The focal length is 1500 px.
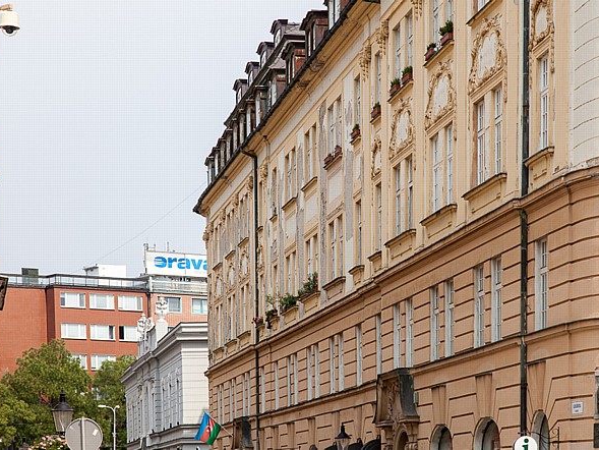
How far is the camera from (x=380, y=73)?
39.8 m

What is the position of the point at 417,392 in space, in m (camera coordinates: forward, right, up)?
(35.11, 2.75, -3.91)

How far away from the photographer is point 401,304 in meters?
36.9

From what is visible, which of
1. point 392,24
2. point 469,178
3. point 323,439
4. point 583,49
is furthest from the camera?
point 323,439

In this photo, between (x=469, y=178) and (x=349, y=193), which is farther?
(x=349, y=193)

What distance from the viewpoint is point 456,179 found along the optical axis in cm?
3226

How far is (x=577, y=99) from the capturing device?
82.9ft

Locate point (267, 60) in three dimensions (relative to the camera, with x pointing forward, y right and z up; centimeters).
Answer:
(5995, -126, 654)

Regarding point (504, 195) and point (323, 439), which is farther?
point (323, 439)

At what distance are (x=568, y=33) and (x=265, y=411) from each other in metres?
33.5

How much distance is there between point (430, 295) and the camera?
34011mm

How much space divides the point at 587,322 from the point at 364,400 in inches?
665

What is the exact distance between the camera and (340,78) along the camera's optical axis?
45117mm

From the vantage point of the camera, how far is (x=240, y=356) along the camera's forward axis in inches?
2431

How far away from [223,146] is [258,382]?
46.9ft

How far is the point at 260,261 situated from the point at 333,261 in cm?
1280

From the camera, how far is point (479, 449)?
30.5 meters

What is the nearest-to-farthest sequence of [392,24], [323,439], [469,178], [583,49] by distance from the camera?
[583,49]
[469,178]
[392,24]
[323,439]

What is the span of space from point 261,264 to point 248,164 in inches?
201

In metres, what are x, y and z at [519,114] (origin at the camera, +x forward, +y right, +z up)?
(27.86, 4.07, 2.05)

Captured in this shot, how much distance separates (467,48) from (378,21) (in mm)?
8746

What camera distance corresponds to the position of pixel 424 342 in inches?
1358

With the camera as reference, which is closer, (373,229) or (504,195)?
(504,195)
